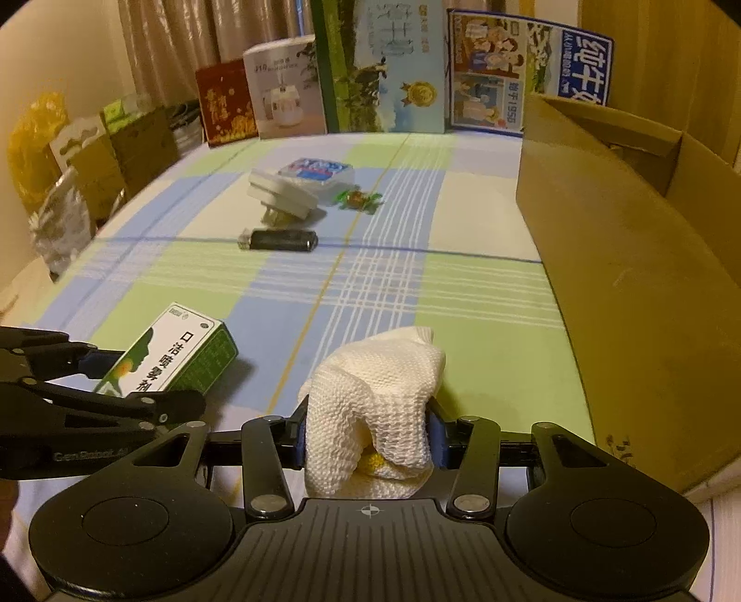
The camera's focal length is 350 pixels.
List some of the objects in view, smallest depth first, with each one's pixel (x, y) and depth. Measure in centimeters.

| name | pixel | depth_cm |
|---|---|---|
| clear plastic container | [325, 179] | 34.4 |
| blue milk carton box | [496, 59] | 41.0 |
| red box | [226, 108] | 51.7 |
| large brown cardboard box | [146, 147] | 95.9 |

